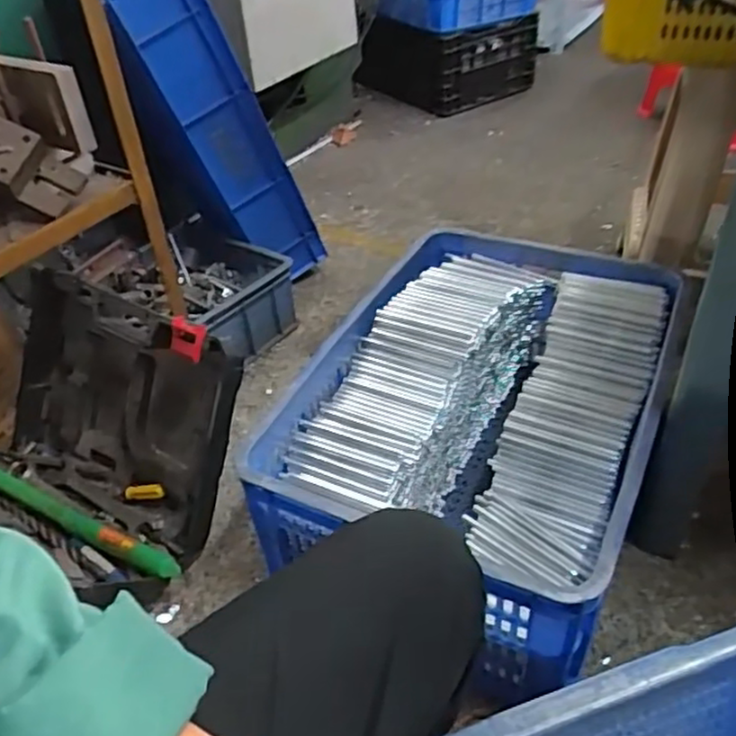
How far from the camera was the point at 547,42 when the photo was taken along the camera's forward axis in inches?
92.49

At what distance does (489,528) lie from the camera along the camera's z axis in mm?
861

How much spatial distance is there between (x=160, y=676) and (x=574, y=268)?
0.907 meters

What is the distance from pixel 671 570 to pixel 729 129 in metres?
0.613

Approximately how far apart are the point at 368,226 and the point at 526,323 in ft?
1.977

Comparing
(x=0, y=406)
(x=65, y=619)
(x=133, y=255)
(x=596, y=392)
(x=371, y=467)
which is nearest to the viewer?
(x=65, y=619)

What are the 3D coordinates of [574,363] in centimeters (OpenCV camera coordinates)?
(28.5, -0.6, 96.2)

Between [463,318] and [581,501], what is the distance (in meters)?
0.297

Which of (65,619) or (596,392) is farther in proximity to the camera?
(596,392)

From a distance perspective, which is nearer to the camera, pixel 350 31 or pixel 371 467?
pixel 371 467

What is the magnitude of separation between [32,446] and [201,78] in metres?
0.648

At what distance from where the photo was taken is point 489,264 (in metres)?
1.106

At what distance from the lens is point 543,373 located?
3.138 ft

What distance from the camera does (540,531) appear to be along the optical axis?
84.7 centimetres

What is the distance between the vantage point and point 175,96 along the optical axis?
1.123 metres

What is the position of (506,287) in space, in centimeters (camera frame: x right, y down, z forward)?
(20.6, -12.0, 103.7)

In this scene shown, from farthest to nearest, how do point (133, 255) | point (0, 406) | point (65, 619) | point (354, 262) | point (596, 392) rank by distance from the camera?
point (354, 262), point (133, 255), point (0, 406), point (596, 392), point (65, 619)

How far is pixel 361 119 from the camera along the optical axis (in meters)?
2.015

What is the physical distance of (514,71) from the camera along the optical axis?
2.076m

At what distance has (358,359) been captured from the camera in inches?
38.05

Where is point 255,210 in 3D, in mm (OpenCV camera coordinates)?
(-214, -299, 1318)

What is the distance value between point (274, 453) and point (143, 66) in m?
0.682

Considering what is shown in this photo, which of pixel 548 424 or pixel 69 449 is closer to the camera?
pixel 548 424
